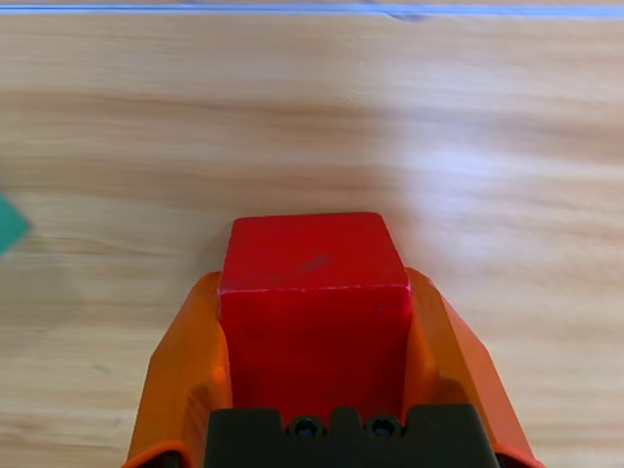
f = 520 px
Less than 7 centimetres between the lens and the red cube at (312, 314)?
no

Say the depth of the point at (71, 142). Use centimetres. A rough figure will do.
13

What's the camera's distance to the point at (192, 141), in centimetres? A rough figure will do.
13

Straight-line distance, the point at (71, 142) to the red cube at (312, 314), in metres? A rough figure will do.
0.08

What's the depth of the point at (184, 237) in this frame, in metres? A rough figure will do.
0.15

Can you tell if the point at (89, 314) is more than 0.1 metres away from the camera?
yes

